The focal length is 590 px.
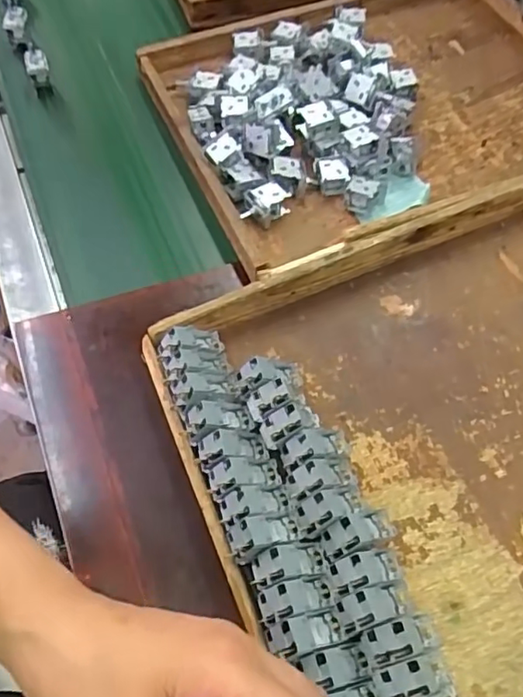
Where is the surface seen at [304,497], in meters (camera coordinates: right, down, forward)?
(0.031, 0.108, 0.412)

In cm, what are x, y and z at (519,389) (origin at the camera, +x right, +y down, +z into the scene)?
(21.1, 3.5, 47.8)

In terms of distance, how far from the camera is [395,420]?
480mm

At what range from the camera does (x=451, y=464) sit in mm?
456

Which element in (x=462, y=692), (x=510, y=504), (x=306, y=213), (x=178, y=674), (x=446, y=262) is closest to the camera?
(x=178, y=674)

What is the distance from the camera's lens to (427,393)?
486 millimetres

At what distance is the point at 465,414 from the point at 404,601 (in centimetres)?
16.2

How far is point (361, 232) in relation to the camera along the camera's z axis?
0.567 m

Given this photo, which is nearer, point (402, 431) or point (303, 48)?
point (402, 431)

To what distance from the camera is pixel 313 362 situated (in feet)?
1.689

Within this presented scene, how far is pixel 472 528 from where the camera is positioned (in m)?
0.431

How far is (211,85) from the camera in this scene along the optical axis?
0.706m

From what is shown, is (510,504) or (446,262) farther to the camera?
(446,262)

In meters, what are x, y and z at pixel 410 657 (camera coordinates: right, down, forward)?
(0.092, 0.191, 0.345)

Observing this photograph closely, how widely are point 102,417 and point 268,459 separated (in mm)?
167

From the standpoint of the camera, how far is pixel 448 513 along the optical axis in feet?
1.439

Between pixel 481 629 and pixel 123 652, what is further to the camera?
pixel 481 629

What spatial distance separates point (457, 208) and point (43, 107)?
1.775 ft

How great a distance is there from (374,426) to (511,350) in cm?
13.4

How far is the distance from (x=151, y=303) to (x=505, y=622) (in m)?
0.407

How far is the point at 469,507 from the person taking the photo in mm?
438

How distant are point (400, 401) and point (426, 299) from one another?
0.343ft

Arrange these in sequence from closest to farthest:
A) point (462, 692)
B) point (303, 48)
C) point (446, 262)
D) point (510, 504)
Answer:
point (462, 692)
point (510, 504)
point (446, 262)
point (303, 48)
